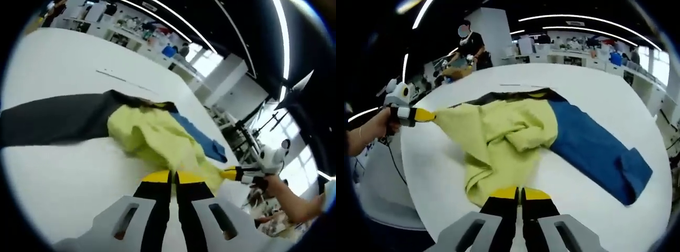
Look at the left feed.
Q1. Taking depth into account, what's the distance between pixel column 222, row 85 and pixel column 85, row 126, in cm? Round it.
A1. 418 cm.

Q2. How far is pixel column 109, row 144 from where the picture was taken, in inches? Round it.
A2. 7 in.

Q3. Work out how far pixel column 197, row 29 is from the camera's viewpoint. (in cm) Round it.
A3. 349 cm.

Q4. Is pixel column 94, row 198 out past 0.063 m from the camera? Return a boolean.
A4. True

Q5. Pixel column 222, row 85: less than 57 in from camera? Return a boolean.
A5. False

